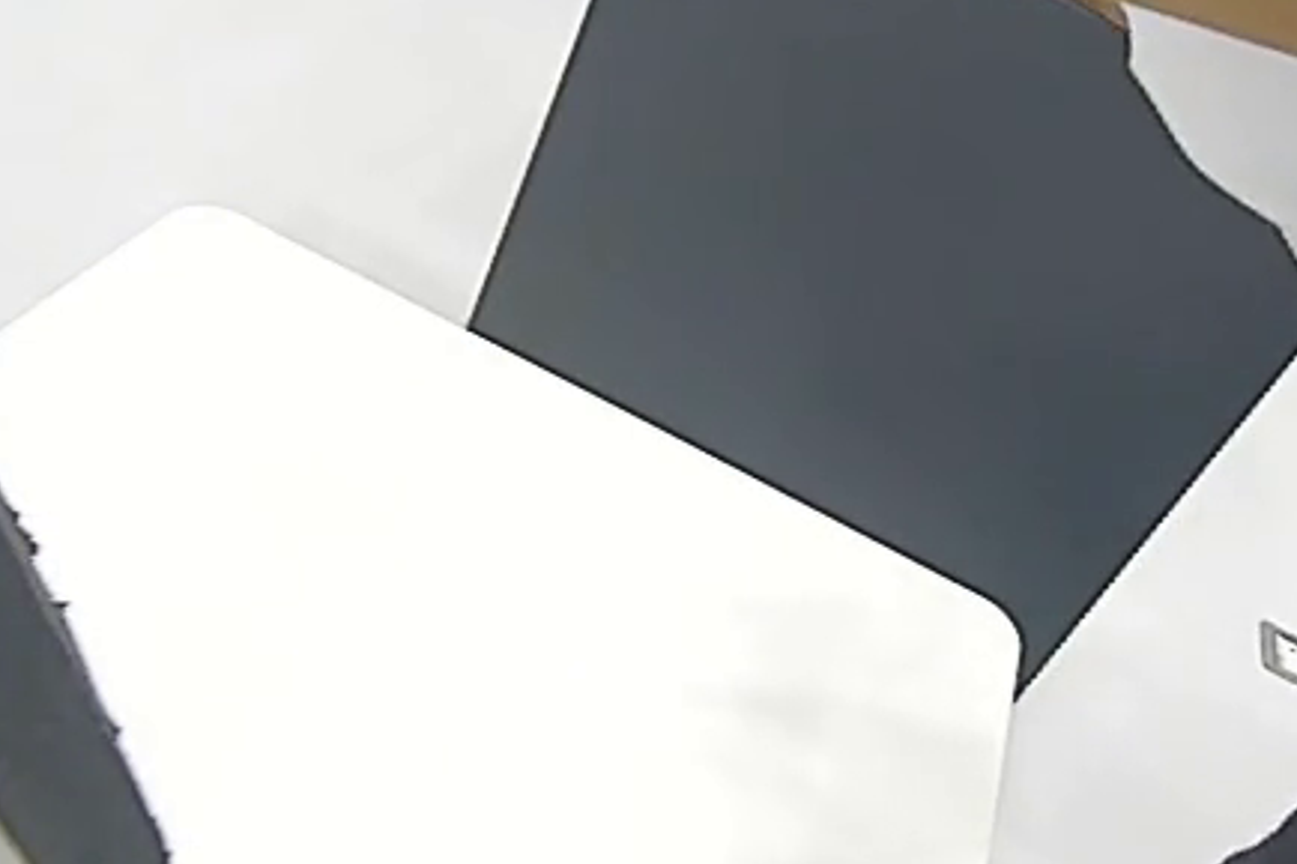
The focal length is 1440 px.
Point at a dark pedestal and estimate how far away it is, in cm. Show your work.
Pixel: (862, 213)
Endpoints: (589, 7), (1234, 424)
Apparent size = √((1234 − 589)² + (424 − 7)²) = 768 px
Actual size ≈ 70.8 cm
Distance = focal length × actual size / apparent size = 1440 × 70.8 / 768 = 132.8 cm
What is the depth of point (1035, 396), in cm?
136.3
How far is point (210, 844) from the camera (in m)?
0.59
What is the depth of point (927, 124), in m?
1.26
